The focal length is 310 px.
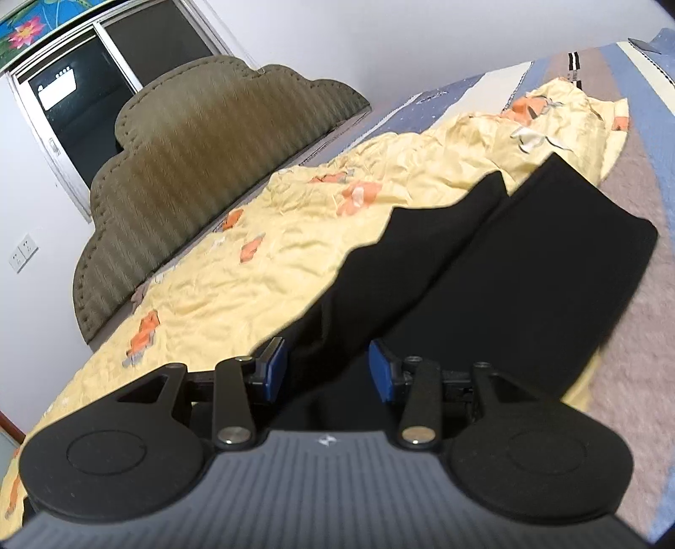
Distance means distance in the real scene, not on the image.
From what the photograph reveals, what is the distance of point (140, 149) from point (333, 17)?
1547mm

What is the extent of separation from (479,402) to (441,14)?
6.274 ft

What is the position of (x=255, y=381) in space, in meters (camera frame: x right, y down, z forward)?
(-0.022, 0.032, 0.087)

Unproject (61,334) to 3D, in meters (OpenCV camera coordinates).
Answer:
(-1.228, 0.289, 1.035)

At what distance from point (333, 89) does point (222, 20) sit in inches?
34.14

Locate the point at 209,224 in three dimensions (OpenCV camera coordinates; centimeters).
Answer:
(-56.3, -22.0, 141.0)

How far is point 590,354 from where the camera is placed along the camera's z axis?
118mm

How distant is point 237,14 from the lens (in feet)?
4.621

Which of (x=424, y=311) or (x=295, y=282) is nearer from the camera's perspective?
(x=424, y=311)

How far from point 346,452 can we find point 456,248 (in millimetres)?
190

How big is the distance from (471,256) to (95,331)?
1.495 m

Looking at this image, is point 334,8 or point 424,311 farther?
point 334,8

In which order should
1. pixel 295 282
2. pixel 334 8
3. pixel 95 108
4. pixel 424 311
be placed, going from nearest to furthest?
1. pixel 424 311
2. pixel 295 282
3. pixel 95 108
4. pixel 334 8

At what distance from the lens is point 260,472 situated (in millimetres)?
46

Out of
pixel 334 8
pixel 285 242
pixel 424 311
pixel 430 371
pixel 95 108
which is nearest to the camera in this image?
pixel 430 371

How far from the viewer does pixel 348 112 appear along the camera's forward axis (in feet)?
6.128

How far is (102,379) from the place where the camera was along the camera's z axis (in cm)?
46.0

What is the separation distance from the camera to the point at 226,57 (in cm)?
137.8

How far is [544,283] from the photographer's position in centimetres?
16.5

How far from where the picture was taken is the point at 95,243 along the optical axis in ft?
3.625

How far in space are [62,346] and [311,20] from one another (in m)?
2.498

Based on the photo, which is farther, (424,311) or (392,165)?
(392,165)

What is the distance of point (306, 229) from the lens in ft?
1.443
